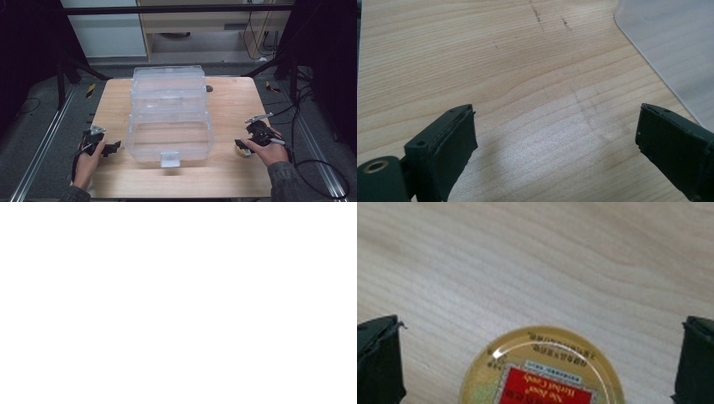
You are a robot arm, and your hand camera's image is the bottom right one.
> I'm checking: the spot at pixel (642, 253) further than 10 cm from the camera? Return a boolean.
true
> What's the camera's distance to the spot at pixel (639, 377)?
7.0 in
